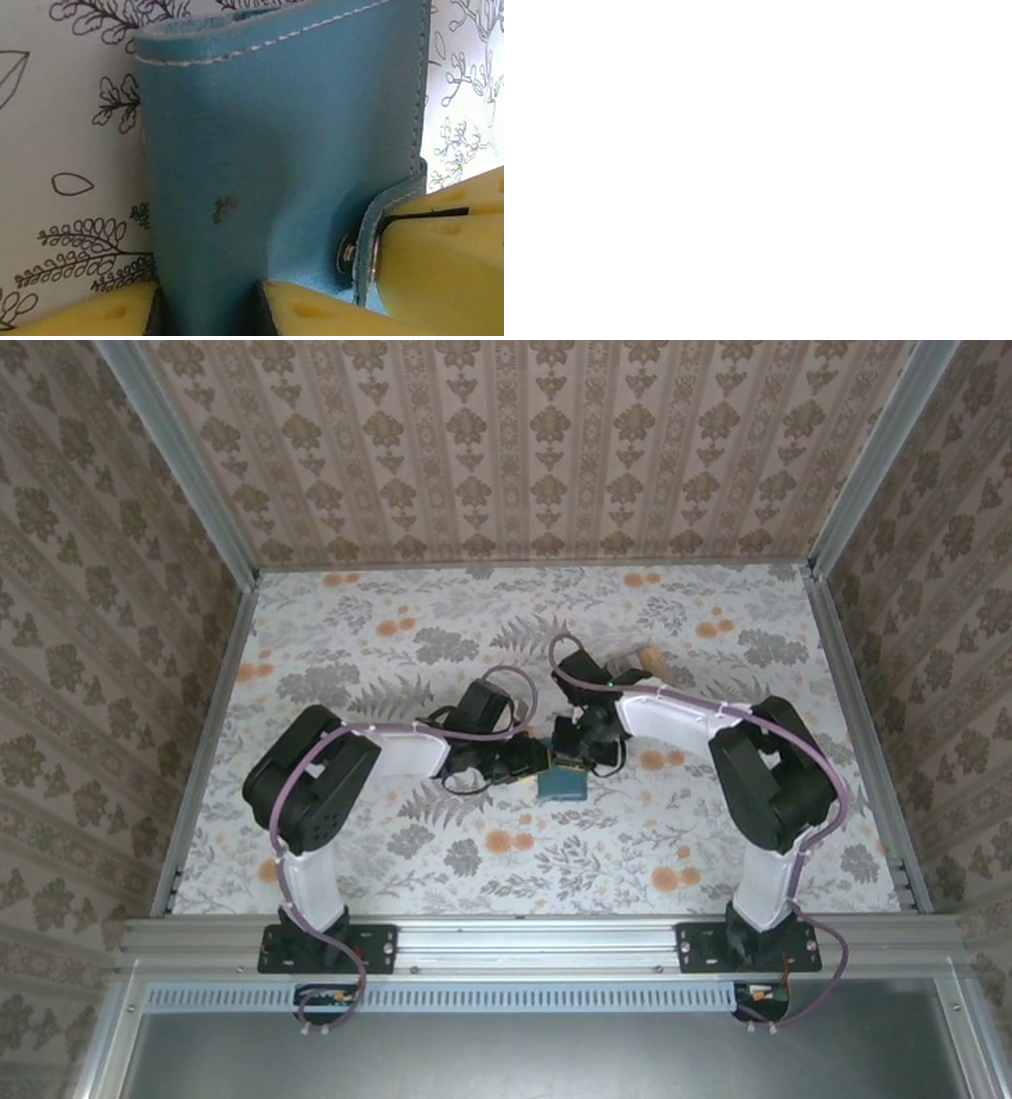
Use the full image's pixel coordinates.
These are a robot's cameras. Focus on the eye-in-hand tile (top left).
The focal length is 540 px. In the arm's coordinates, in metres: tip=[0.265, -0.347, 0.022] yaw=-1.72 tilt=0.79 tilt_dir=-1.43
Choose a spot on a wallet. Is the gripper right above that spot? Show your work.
Wallet: pixel (286, 152)
Spot straight below the gripper: (210, 307)
Gap right in the picture ≈ 0.008 m
Gap up in the picture ≈ 0.028 m
Picture right, in the arm's axes = (cos(yaw), sin(yaw)) = (cos(-1.72), sin(-1.72)) = (-0.149, -0.989)
Picture up, in the arm's axes = (-sin(yaw), cos(yaw)) = (0.989, -0.149)
Move = gap right * picture right + gap up * picture up = 0.008 * (-0.149, -0.989) + 0.028 * (0.989, -0.149) = (0.027, -0.012) m
New position = tip + move = (0.265, -0.347) + (0.027, -0.012) = (0.292, -0.359) m
Distance to move = sqrt(0.027^2 + (-0.012)^2) = 0.030 m
Lined up (within 0.02 m)? 0.030 >= 0.02, so no
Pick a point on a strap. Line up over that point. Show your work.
Strap: pixel (393, 199)
Spot straight below the gripper: (210, 307)
Gap right in the picture ≈ 0.043 m
Gap up in the picture ≈ 0.010 m
Picture right, in the arm's axes = (cos(yaw), sin(yaw)) = (cos(-1.72), sin(-1.72)) = (-0.149, -0.989)
Picture up, in the arm's axes = (-sin(yaw), cos(yaw)) = (0.989, -0.149)
Move = gap right * picture right + gap up * picture up = 0.043 * (-0.149, -0.989) + 0.010 * (0.989, -0.149) = (0.003, -0.044) m
New position = tip + move = (0.265, -0.347) + (0.003, -0.044) = (0.268, -0.391) m
Distance to move = sqrt(0.003^2 + (-0.044)^2) = 0.044 m
Lined up before moving (within 0.02 m)? 0.044 >= 0.02, so no
